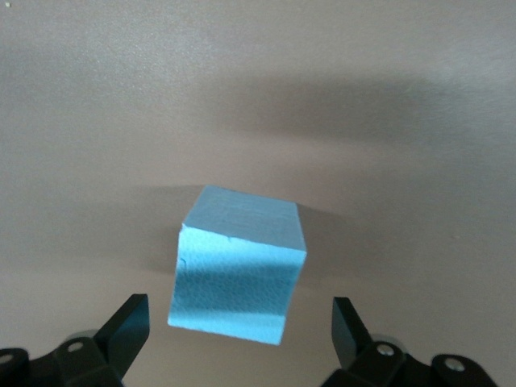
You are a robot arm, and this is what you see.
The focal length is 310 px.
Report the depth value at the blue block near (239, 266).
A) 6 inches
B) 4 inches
A) 6 inches
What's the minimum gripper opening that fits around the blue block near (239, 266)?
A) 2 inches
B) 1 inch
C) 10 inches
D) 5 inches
A) 2 inches
